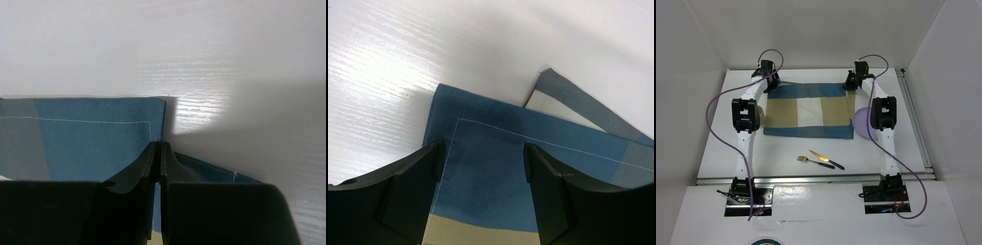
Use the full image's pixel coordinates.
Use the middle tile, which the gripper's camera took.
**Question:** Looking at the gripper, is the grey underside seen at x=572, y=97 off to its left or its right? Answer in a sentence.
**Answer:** To bring the tool in line with the grey underside seen at x=572, y=97, nudge it right.

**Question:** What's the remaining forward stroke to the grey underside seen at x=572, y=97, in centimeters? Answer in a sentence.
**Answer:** The approach-axis offset between the TCP and the grey underside seen at x=572, y=97 is 3.7 centimeters.

